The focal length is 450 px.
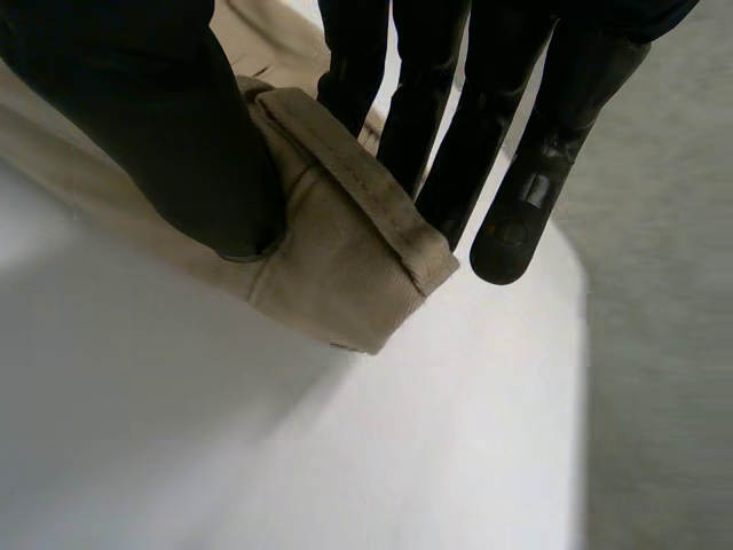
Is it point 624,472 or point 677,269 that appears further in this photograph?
point 624,472

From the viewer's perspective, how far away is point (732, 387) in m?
0.633

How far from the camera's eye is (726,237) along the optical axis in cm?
55.9

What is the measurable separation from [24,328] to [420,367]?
0.611 ft

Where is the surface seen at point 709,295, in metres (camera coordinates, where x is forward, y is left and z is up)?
(0.594, -0.461, -0.032)

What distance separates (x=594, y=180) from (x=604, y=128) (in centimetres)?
6.6

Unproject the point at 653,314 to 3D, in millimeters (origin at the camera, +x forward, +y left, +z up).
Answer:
(635, -413, -61)

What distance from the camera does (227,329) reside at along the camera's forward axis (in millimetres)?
182

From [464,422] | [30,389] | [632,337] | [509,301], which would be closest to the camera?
[30,389]

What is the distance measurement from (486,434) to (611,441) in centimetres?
61.5

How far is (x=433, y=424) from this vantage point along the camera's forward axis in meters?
0.247

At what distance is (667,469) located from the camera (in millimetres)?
729

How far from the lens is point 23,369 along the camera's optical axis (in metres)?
0.130

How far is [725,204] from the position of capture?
0.545 metres

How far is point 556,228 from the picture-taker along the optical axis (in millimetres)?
634

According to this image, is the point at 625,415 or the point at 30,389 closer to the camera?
the point at 30,389

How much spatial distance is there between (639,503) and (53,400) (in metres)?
0.941

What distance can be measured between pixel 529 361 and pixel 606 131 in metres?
0.367

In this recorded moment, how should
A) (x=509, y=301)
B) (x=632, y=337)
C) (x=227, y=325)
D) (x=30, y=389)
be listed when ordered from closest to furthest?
(x=30, y=389), (x=227, y=325), (x=509, y=301), (x=632, y=337)

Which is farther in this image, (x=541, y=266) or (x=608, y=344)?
(x=608, y=344)

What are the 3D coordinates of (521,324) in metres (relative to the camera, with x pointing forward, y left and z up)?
(0.378, -0.133, -0.045)

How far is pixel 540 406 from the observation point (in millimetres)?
338

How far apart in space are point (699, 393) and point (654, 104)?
424mm
